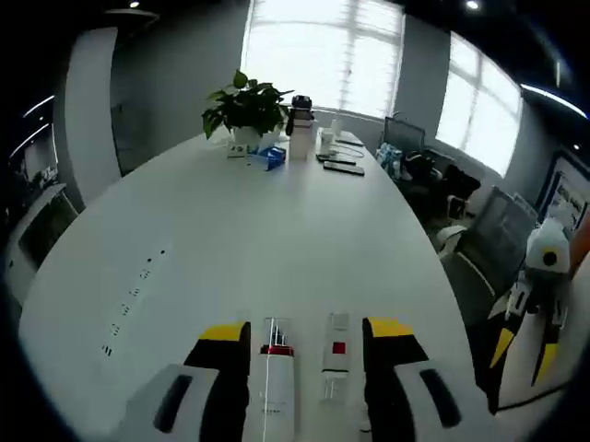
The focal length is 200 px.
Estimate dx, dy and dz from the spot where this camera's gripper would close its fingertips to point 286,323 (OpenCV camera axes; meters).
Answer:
(-0.021, 0.068, 0.112)

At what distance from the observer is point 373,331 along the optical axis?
0.084 metres

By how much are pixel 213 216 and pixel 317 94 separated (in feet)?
6.597

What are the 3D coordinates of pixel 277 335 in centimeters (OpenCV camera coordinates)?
(-3.1, 11.8, 20.3)

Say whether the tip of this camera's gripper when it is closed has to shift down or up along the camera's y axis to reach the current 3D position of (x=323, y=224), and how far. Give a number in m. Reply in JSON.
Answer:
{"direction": "up", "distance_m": 0.071}

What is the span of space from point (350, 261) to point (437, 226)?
1536 millimetres

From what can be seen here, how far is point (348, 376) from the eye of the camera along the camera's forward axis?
19.2cm

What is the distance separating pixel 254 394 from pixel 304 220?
0.346 m

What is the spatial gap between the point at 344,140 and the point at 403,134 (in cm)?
74.4

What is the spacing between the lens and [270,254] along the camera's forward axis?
341mm

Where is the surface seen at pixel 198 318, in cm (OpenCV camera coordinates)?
(-14.9, 11.9, 22.8)

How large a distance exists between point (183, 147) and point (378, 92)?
201.8 centimetres

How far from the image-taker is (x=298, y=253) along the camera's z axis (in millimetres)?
349

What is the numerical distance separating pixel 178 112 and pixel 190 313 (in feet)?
8.454

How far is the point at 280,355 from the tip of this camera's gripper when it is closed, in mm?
102

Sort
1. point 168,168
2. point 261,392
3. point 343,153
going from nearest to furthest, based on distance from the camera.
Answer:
point 261,392 → point 168,168 → point 343,153

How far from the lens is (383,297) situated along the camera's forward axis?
0.950 ft

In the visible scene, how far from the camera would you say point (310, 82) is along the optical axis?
1634 millimetres

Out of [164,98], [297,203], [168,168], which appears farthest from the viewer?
[164,98]

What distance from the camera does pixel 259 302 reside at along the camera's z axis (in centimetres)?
26.5

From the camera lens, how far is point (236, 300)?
0.262 metres

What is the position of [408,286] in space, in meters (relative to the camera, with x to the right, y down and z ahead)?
(0.191, 0.097, 0.310)

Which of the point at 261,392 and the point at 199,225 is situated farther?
the point at 199,225

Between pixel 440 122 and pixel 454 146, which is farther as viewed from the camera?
pixel 454 146

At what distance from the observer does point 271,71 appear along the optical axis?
1.546m

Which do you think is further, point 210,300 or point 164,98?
point 164,98

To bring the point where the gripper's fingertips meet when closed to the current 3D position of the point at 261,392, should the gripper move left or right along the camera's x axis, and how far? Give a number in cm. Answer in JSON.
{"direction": "left", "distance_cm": 4.7}
